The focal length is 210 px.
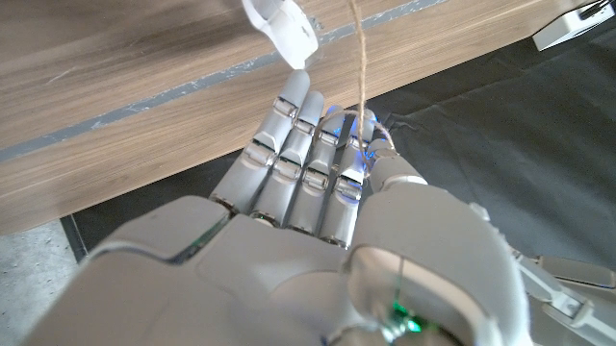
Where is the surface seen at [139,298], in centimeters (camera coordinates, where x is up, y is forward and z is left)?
(-2.4, 4.7, 3.8)

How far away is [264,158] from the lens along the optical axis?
10.7 cm

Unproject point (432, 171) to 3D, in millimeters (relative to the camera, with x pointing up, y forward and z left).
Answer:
(20, 513, -290)

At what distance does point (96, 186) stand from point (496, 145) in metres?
0.869

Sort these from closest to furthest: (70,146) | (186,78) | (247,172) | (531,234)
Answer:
(247,172), (186,78), (70,146), (531,234)

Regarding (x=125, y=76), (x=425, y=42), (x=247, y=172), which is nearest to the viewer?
(x=247, y=172)

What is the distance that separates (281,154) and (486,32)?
1.872ft

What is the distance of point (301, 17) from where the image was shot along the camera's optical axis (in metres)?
0.192

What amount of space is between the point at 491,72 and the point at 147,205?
93.2 cm

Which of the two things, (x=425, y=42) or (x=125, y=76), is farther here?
(x=425, y=42)

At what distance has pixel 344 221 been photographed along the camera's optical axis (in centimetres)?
11.2

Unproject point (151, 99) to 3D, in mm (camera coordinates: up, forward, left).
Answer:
(84, 239, 179)

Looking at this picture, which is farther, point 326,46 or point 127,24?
point 326,46

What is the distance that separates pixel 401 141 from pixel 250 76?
0.389m

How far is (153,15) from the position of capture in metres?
0.161

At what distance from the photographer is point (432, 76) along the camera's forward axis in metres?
0.563

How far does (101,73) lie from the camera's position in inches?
7.38

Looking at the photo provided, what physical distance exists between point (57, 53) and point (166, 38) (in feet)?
0.240

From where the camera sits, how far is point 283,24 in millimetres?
168

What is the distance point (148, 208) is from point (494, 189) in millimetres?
817

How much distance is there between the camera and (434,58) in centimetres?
46.0

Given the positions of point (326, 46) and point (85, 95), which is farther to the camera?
point (326, 46)

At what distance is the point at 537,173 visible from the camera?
0.527 m
